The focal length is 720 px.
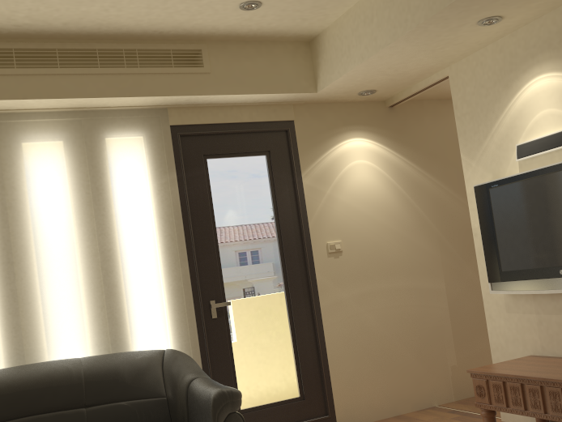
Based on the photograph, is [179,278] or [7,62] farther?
[179,278]

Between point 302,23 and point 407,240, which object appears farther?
point 407,240

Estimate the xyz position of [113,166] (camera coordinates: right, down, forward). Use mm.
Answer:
(-1179, -313, 5134)

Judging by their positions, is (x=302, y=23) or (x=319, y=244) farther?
(x=319, y=244)

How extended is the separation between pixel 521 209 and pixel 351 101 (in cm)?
194

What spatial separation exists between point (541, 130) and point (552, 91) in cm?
25

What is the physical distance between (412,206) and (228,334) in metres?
1.93

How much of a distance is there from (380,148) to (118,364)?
2791 mm

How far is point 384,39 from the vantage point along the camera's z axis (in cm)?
460

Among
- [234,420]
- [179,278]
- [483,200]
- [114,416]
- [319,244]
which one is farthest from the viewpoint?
[319,244]

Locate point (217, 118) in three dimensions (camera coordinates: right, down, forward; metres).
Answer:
(-0.48, -0.70, 5.49)

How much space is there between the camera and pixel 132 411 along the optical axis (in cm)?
450

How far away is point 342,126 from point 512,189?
1.74 m

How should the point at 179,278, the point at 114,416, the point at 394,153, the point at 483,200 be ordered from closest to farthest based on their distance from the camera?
the point at 114,416
the point at 483,200
the point at 179,278
the point at 394,153

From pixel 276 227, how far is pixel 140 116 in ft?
4.32

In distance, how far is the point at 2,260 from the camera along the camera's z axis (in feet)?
15.6

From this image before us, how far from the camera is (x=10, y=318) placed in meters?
4.74

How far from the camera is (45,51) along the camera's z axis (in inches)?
188

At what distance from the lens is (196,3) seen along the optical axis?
4.54m

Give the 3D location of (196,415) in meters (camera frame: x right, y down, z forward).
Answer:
(-0.52, 1.26, 4.38)

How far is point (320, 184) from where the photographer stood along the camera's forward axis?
576cm

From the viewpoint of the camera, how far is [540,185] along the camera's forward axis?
4361 millimetres

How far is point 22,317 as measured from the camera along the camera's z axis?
4.76 metres
